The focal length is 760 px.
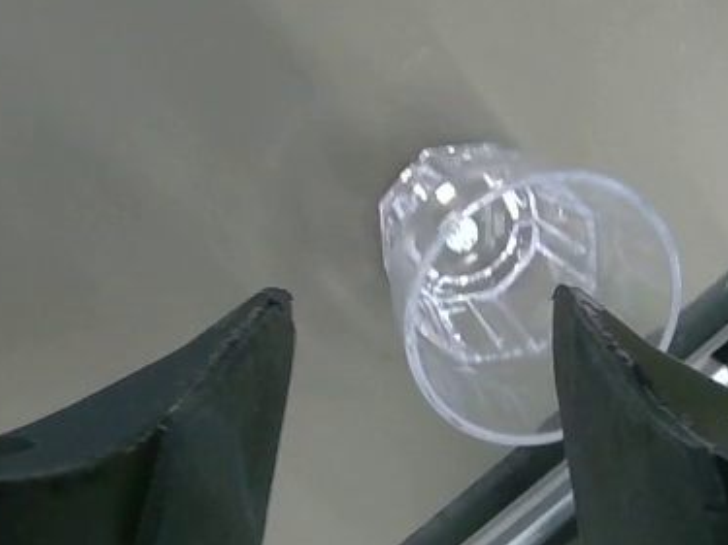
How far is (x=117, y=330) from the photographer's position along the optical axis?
0.288 metres

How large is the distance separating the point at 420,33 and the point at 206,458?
0.207 m

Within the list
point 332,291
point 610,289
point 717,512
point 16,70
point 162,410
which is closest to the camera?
point 717,512

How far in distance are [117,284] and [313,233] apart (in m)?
0.073

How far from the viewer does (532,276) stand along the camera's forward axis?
0.309 metres

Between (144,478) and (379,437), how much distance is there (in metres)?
0.253

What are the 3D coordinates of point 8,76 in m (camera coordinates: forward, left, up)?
(0.251, 0.116, 0.065)

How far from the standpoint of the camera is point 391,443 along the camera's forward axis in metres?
0.325

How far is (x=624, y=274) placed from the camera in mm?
317

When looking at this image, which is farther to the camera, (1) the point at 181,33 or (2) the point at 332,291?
(2) the point at 332,291

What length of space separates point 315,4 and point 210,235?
9.1cm

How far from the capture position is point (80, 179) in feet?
0.876

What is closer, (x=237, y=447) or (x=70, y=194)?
(x=237, y=447)

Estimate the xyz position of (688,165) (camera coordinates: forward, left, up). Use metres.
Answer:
(0.304, -0.135, 0.044)

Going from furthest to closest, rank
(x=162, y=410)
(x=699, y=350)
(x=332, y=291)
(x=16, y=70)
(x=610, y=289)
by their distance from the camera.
(x=699, y=350) > (x=610, y=289) > (x=332, y=291) > (x=16, y=70) > (x=162, y=410)

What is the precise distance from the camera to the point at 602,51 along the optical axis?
0.281m

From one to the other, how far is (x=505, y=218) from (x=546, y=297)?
41 millimetres

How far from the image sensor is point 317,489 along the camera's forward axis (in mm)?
327

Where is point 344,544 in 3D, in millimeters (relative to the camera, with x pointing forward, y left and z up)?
(339, 8, -117)

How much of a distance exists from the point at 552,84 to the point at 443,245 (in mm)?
75

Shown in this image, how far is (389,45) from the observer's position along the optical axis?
267 mm

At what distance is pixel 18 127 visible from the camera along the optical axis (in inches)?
10.13

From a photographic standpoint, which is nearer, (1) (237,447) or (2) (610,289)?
(1) (237,447)
